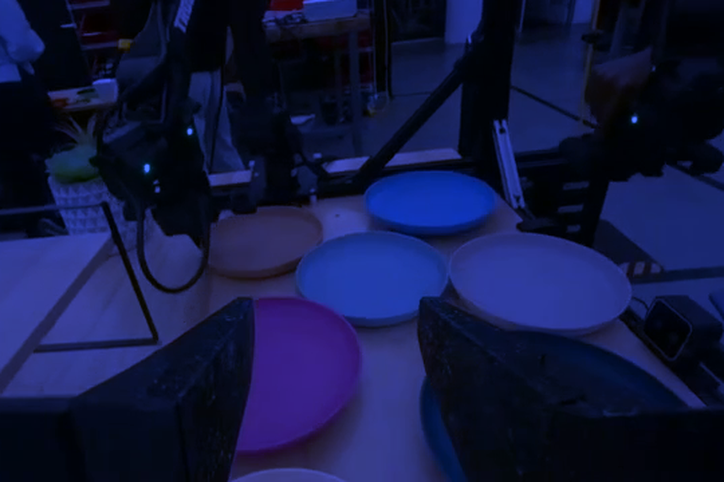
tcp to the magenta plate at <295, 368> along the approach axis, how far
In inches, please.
10.5

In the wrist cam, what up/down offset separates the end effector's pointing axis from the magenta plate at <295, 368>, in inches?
8.2 down

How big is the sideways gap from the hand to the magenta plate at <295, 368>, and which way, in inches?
0.8 to the left

